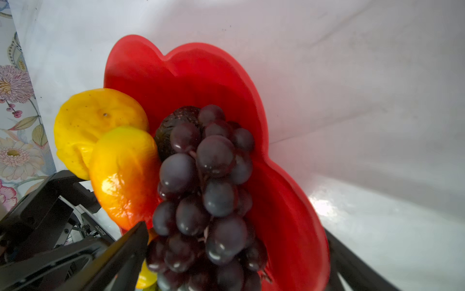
How far off are the gripper fingertips from the yellow fruit near 97,110?
A. 0.304 meters B. 0.073 meters C. 0.188 meters D. 0.117 meters
=> D
